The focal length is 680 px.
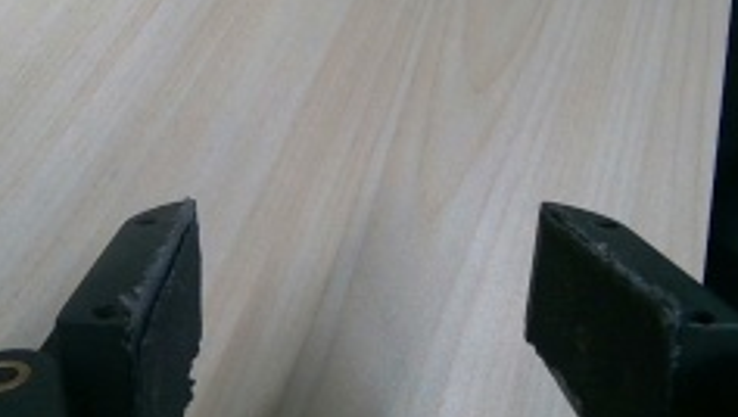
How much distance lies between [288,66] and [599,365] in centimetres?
10.6

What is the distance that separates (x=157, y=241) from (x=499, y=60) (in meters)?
0.129

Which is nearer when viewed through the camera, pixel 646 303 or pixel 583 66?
pixel 646 303

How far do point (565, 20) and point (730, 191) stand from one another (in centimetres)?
11.1

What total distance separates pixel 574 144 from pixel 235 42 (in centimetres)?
9.1

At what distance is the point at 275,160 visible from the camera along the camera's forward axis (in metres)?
0.153

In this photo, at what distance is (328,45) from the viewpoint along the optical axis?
0.559 feet

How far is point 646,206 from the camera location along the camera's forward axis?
179 millimetres

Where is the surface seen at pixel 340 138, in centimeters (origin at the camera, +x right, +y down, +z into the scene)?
(-0.7, -1.7, 16.0)

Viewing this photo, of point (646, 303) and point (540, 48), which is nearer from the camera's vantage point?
point (646, 303)

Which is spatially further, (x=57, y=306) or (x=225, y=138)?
(x=225, y=138)

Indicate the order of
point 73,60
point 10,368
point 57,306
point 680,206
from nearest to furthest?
point 10,368 → point 57,306 → point 73,60 → point 680,206

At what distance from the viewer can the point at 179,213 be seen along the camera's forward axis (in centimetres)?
8.9

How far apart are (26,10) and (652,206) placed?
6.31 inches

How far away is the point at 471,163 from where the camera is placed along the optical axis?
0.168m

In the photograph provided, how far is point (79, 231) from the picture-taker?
5.22 inches

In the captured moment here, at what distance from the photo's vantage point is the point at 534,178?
0.172 meters

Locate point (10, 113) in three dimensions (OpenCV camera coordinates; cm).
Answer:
(-7.7, -2.0, 13.8)

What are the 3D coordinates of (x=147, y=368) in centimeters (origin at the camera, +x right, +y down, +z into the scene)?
(-2.3, 1.7, 6.9)

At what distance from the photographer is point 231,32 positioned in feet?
0.536

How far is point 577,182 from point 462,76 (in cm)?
4.0

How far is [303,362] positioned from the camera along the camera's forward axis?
13.6cm

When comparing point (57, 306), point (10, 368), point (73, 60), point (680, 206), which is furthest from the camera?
point (680, 206)
